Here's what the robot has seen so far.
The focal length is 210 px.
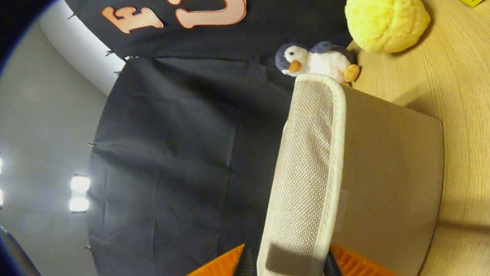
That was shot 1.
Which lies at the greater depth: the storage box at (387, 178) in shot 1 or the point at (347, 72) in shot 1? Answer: the point at (347, 72) in shot 1
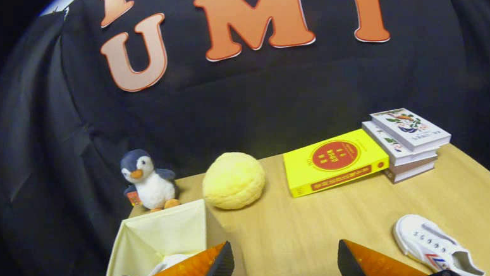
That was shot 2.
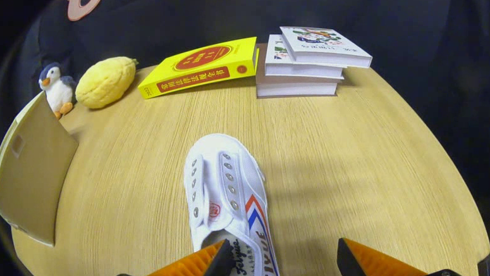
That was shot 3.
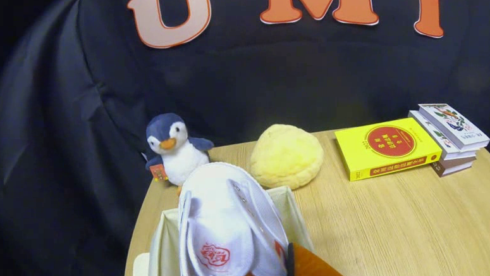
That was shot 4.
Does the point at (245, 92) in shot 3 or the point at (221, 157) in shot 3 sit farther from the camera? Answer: the point at (245, 92) in shot 3
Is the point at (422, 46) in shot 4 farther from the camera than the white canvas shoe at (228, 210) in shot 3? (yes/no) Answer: yes
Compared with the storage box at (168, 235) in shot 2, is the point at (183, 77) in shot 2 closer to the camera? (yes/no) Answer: no
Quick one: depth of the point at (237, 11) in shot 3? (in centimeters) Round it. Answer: around 53 centimetres
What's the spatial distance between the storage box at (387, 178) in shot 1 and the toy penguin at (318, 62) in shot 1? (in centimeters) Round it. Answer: around 41 centimetres
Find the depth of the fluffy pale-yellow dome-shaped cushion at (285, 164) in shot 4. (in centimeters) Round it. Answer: around 40 centimetres
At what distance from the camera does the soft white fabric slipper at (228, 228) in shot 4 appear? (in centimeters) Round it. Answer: around 12 centimetres
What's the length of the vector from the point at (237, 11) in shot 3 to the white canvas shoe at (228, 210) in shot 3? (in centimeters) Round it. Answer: around 64 centimetres
